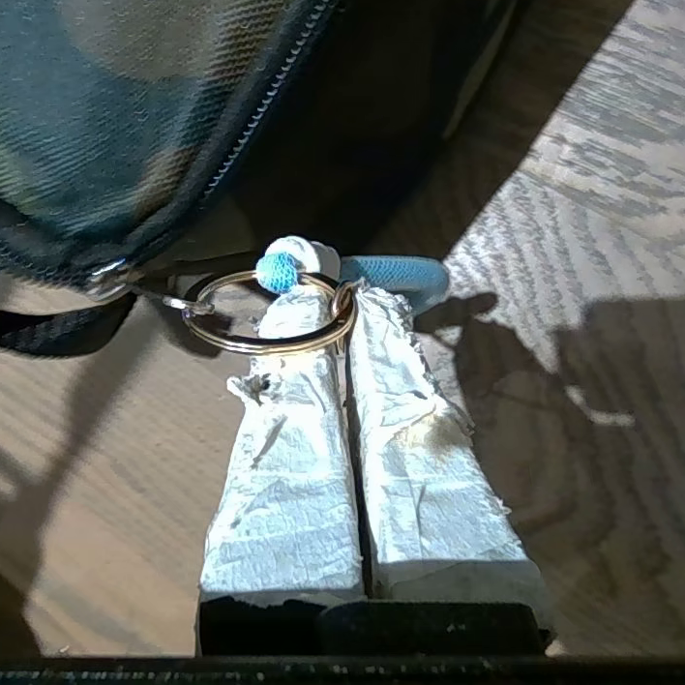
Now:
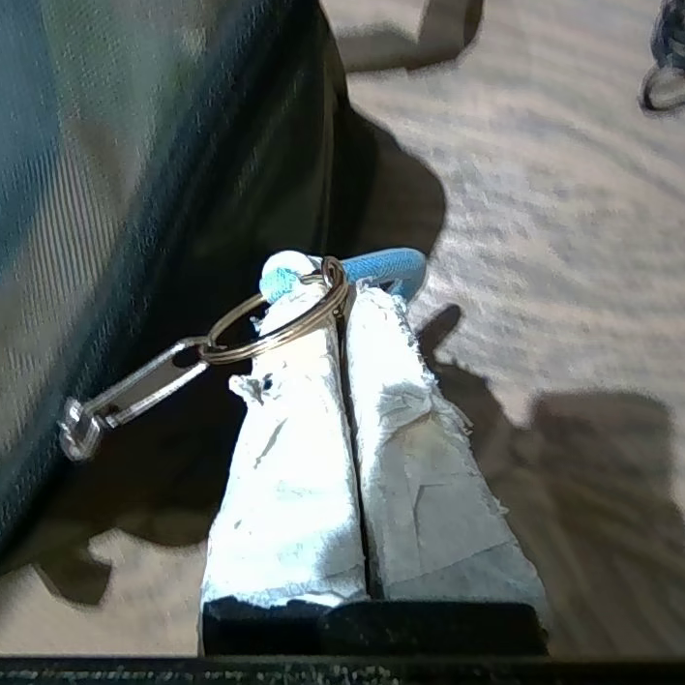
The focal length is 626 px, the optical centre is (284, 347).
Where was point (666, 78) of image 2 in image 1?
out of view
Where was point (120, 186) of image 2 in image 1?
out of view
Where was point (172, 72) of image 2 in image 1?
out of view
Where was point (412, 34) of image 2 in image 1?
out of view
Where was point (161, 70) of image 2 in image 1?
out of view
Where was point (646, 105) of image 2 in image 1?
out of view
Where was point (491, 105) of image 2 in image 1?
out of view
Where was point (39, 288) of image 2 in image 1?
out of view
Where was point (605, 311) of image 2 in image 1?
out of view
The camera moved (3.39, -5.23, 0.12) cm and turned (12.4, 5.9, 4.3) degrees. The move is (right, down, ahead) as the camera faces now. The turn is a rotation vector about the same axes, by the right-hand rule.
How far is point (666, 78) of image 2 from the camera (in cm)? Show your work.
In image 1: out of view, so can't triangulate
Depth by eye ≈ 25.6 cm
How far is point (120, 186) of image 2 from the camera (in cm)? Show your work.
In image 1: out of view, so can't triangulate
Depth by eye ≈ 12.6 cm
